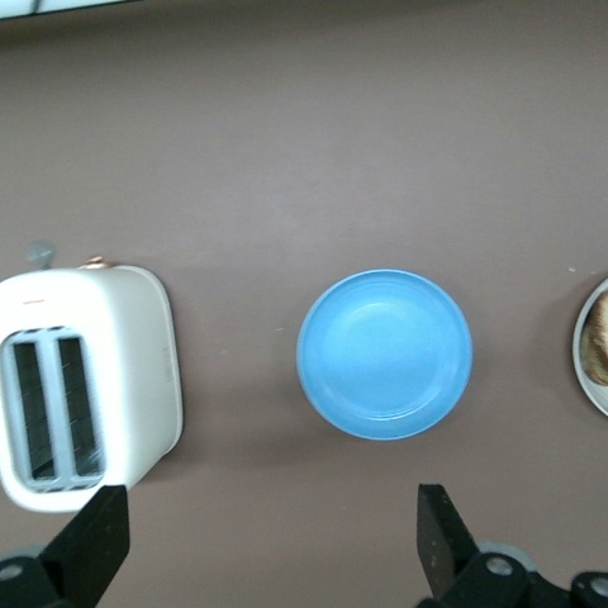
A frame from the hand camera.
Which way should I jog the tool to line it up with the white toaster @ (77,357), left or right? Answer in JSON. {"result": "left"}
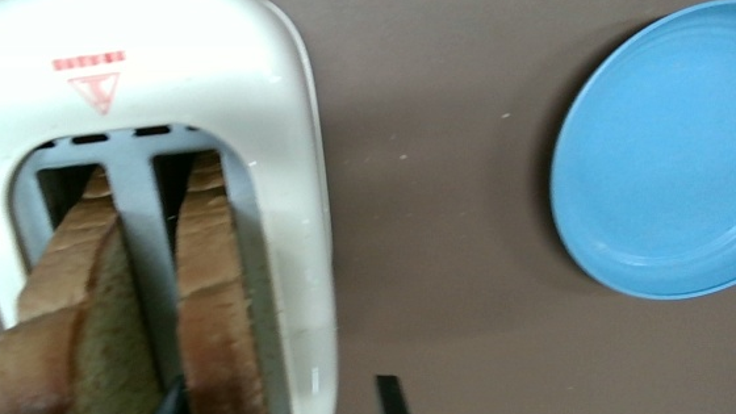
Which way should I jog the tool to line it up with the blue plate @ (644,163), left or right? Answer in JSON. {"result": "right"}
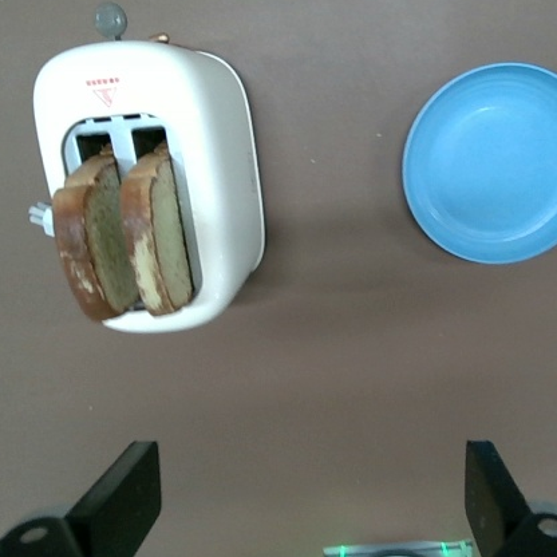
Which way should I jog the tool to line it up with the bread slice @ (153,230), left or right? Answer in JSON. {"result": "left"}
